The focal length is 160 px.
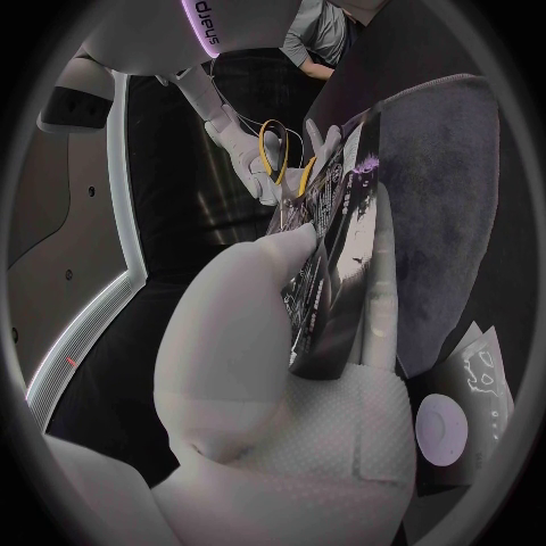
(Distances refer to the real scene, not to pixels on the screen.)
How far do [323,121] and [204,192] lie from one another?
1.079 metres

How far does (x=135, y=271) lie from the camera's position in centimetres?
124.2

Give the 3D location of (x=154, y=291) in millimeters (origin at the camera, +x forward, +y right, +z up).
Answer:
(1278, -1217, -152)

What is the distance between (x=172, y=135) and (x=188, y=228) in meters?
0.654

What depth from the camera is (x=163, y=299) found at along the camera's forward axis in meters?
1.196

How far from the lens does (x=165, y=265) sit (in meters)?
1.411

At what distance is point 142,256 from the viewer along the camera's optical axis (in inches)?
50.92

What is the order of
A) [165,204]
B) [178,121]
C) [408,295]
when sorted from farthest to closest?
[165,204]
[178,121]
[408,295]

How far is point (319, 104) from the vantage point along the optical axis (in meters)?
0.404

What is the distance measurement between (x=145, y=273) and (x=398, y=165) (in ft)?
6.653

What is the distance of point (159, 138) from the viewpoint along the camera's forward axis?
82.1 cm

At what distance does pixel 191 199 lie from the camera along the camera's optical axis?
115.1cm

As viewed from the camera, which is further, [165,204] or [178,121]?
[165,204]

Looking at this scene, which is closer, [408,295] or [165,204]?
[408,295]

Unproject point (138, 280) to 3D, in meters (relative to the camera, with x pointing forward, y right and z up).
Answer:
(1.286, -1.476, -0.065)

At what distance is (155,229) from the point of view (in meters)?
1.210

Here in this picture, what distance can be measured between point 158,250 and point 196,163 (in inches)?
32.59
